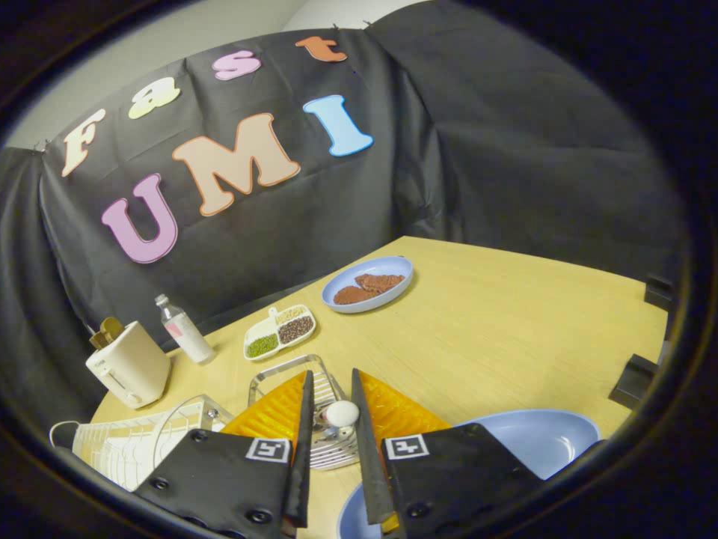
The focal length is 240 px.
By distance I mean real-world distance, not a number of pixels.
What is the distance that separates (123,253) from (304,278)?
2.256 feet

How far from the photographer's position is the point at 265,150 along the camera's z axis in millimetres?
681

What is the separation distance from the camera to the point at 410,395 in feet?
0.833

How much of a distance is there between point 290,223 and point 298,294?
0.291 m

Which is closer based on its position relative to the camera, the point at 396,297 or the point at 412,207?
the point at 396,297

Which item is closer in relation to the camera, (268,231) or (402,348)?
(402,348)

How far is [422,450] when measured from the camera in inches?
2.28

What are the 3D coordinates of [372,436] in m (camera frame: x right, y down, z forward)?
(0.008, 0.073, 0.074)

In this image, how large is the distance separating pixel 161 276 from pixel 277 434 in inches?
33.37

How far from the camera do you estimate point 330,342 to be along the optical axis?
413 millimetres

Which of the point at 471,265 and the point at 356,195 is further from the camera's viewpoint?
the point at 356,195

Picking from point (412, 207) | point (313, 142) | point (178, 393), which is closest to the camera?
point (178, 393)

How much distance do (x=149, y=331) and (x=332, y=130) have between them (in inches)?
43.09

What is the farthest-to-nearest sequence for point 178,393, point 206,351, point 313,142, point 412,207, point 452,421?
point 412,207 > point 313,142 > point 206,351 > point 178,393 > point 452,421

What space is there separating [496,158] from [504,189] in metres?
0.141

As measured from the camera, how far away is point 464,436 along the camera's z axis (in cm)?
6.2

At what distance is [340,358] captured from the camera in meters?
0.363

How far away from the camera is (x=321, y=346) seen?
0.411 m

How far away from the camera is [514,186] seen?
2.373 feet

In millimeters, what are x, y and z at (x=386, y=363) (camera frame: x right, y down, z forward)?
(42, 152, 323)

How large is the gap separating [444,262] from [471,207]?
560 mm

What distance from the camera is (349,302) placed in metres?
0.521

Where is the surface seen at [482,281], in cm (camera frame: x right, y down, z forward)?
(24.6, 2.5, 44.5)
